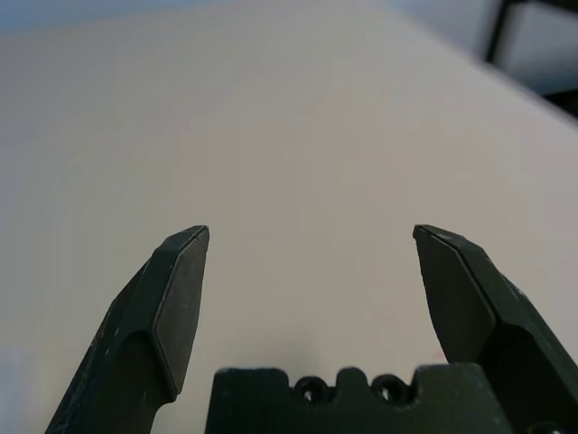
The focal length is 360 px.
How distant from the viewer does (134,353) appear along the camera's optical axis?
0.07 m

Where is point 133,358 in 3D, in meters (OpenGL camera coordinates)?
(-0.032, -0.030, -0.074)

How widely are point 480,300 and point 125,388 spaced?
79 millimetres

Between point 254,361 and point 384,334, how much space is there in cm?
6.7

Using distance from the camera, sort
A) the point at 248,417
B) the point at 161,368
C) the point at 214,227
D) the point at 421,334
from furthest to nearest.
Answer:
the point at 214,227, the point at 421,334, the point at 161,368, the point at 248,417

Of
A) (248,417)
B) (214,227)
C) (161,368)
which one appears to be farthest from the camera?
(214,227)

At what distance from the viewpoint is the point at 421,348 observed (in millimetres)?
175

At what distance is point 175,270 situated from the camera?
91mm

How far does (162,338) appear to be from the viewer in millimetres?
79

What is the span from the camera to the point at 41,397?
0.578ft

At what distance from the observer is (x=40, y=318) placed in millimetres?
212

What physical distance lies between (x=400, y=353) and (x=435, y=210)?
10.6 cm

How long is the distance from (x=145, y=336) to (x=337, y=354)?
0.401 ft

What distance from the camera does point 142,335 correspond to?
0.247 ft

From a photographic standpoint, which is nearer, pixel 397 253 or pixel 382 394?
pixel 382 394

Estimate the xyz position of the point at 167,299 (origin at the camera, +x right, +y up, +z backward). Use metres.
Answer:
(-0.027, -0.019, -0.084)

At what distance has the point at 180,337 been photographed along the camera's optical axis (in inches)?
3.54

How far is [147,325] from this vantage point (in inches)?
2.97

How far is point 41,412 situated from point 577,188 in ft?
1.12

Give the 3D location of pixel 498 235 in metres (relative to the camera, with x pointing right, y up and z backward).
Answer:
(0.132, -0.011, -0.217)

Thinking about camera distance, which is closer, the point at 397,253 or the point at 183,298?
the point at 183,298

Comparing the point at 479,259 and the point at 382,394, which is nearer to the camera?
the point at 382,394
